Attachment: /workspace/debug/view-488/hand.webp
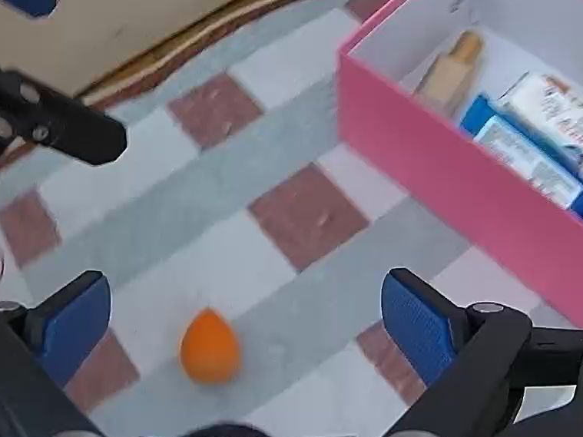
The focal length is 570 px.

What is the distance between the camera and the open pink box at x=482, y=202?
The open pink box at x=482, y=202 sits about 35.9 cm away.
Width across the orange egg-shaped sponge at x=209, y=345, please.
Probably around 4.1 cm.
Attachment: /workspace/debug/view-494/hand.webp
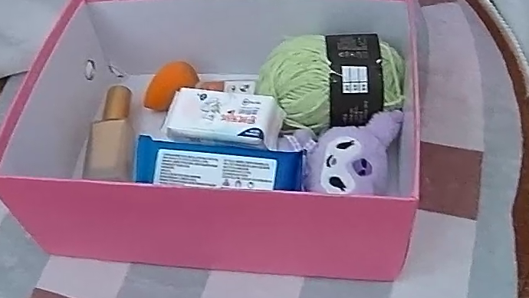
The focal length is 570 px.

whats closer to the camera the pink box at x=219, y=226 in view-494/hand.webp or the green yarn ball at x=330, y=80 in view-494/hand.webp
The pink box, it seems.
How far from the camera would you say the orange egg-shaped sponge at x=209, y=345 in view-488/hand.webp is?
Depth: 35.4 cm.
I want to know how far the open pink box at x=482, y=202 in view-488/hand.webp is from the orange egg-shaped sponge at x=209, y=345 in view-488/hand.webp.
Around 20.3 cm.
